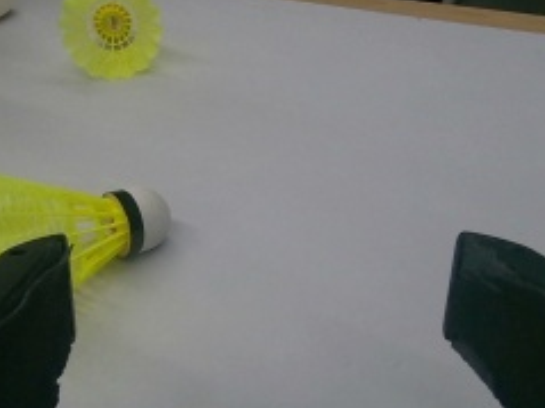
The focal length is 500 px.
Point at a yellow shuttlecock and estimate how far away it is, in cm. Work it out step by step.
Position in the image: (110, 12)
Edges: (60, 26), (160, 26)
Apparent span = 160 − 60 = 100 px
True span ≈ 6.5 cm
Distance from the camera = focal length × true span / apparent span = 500 × 6.5 / 100 = 32.5 cm
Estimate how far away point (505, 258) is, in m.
0.082
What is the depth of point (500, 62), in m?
0.331
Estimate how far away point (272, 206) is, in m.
0.229
